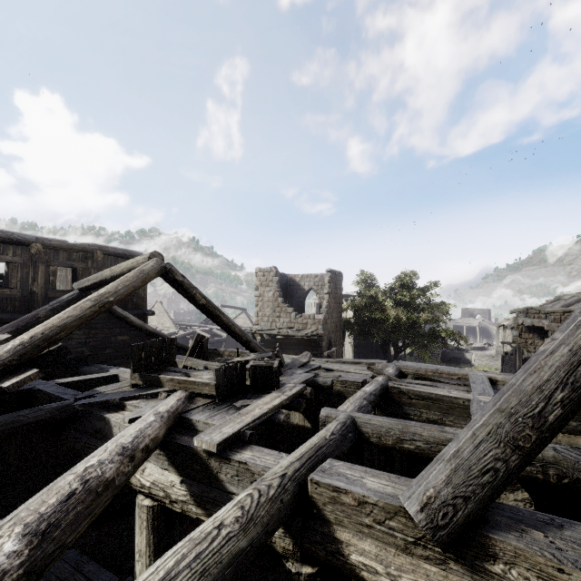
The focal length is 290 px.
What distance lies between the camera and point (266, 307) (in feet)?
78.6

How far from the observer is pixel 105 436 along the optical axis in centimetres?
472

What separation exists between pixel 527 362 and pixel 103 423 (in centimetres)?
584

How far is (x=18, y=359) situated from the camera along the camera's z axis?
15.6ft

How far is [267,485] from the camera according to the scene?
2.74 m

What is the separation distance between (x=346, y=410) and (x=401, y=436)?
37.2 inches

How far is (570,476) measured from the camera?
3.13 m

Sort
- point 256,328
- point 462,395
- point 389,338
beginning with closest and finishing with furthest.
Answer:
point 462,395, point 256,328, point 389,338

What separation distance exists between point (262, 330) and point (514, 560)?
779 inches

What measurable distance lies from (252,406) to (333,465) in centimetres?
172

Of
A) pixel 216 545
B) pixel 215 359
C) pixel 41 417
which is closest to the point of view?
pixel 216 545

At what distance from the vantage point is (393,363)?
845cm

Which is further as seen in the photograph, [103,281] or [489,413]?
[103,281]

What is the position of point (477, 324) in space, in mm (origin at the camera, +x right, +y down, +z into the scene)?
(36742, 6672, 56938)

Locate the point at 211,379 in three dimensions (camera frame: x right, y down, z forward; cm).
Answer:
(-145, 166, 538)

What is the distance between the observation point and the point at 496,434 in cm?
227

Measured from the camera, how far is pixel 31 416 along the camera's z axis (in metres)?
4.82

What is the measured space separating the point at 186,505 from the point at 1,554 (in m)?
2.40

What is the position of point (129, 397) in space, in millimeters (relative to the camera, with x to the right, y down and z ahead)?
(-2862, 1895, 5160)

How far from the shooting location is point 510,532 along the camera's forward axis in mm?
2162

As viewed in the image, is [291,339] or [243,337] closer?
[243,337]

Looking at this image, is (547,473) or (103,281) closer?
(547,473)

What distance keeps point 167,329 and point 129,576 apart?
87.2 feet
